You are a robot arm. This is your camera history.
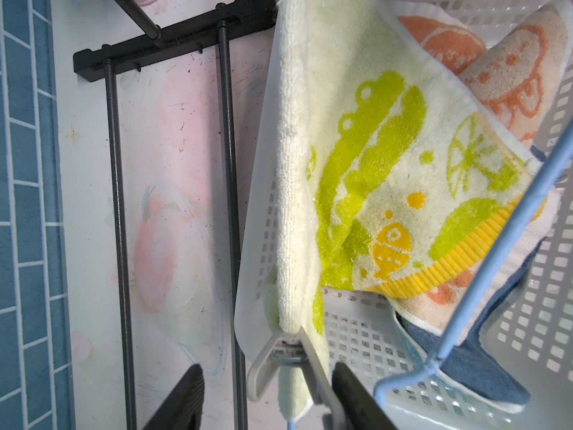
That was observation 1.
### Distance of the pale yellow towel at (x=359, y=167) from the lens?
8.0 in.

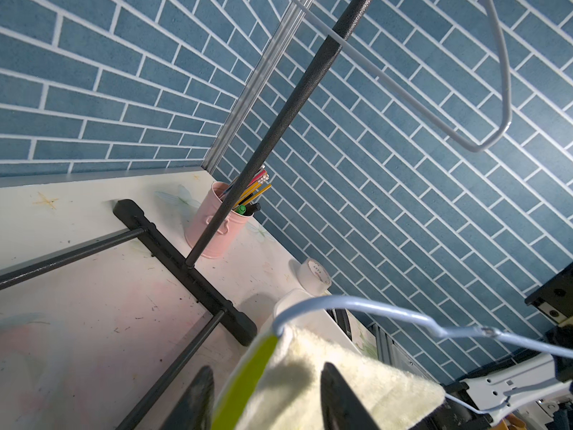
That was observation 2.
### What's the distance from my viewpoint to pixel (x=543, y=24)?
21.7 in.

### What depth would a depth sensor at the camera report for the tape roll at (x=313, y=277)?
24.6 in.

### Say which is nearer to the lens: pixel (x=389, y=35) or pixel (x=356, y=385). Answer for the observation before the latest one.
Pixel (x=356, y=385).

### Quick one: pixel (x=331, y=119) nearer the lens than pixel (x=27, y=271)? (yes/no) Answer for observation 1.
Yes.

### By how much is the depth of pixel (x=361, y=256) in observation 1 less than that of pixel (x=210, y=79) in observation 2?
13.7 in.

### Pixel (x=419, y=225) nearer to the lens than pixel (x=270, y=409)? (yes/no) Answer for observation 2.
No.

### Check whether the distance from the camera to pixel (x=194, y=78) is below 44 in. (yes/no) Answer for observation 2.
Yes.

